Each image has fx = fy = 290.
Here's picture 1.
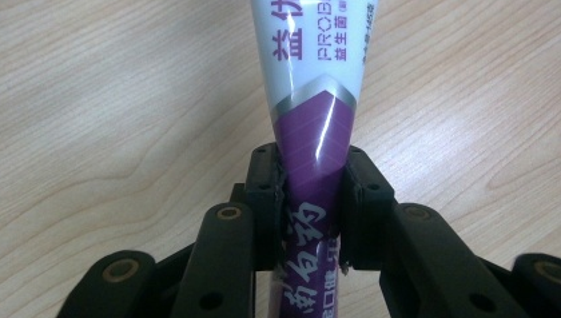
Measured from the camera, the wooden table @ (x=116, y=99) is 15.2 cm away.
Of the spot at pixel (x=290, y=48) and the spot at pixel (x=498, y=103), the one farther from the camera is the spot at pixel (x=498, y=103).
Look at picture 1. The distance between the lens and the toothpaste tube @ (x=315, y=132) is 8.4 cm.
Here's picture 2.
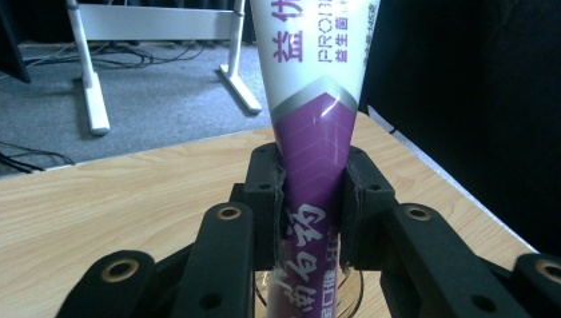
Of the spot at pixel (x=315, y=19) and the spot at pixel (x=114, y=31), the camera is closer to the spot at pixel (x=315, y=19).
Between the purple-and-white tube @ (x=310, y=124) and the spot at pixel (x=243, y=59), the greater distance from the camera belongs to the spot at pixel (x=243, y=59).
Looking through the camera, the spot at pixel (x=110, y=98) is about 142.3 cm away.
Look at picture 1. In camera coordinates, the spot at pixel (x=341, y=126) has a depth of 8.5 cm.
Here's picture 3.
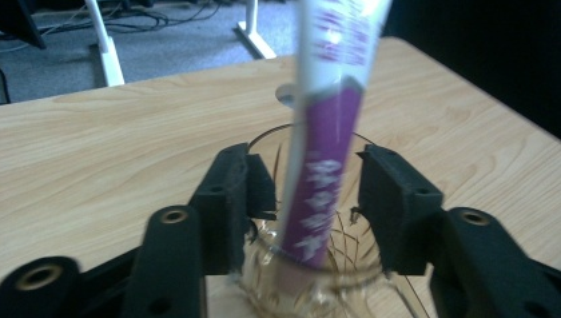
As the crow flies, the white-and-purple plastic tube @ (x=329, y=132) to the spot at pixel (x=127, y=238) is 17.6 cm.
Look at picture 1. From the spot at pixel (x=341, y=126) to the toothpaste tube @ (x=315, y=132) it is 0.8 cm.
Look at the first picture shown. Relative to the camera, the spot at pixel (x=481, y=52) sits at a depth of 17.0 cm.
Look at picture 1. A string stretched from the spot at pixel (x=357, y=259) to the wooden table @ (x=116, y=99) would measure 14.2 cm.
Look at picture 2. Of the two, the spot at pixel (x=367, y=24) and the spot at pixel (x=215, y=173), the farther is the spot at pixel (x=215, y=173).
